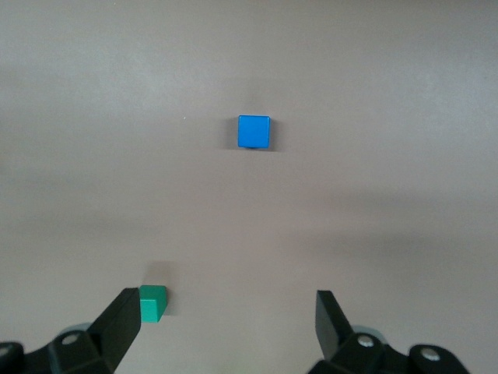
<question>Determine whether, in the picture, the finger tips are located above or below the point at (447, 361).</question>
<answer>above</answer>
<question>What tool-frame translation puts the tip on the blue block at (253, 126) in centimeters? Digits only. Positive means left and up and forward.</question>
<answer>(-1.7, 11.9, 32.5)</answer>
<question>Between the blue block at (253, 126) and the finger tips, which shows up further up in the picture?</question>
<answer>the blue block at (253, 126)</answer>
